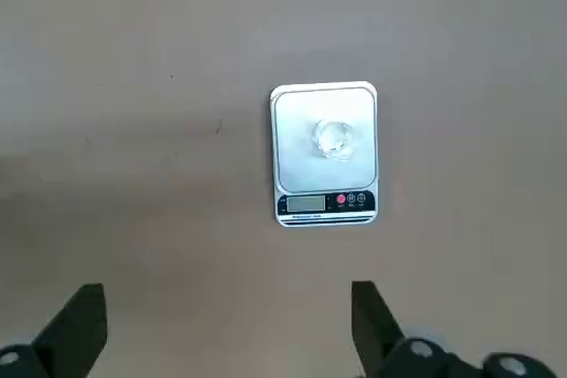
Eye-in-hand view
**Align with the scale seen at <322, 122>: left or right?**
I'm going with right.

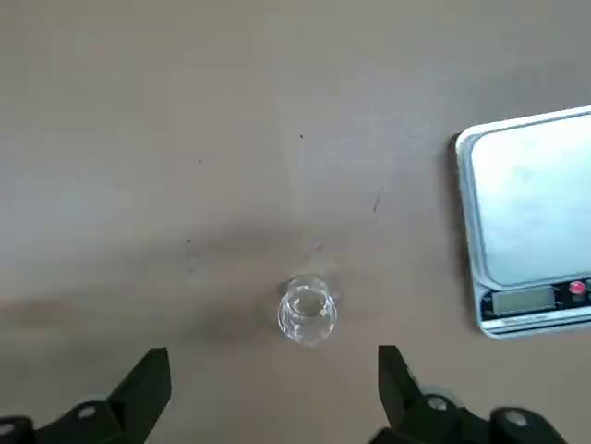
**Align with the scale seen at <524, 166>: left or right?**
I'm going with right.

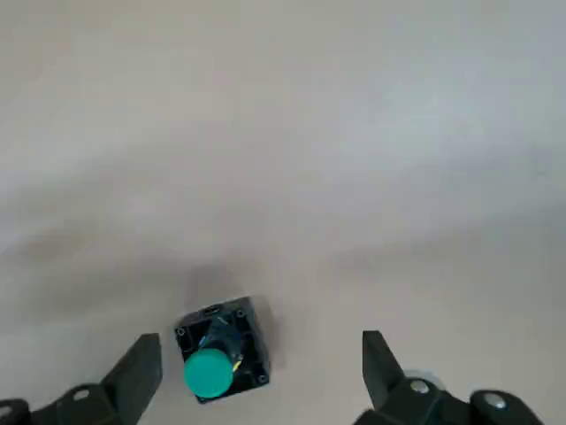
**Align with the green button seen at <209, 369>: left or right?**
I'm going with left.

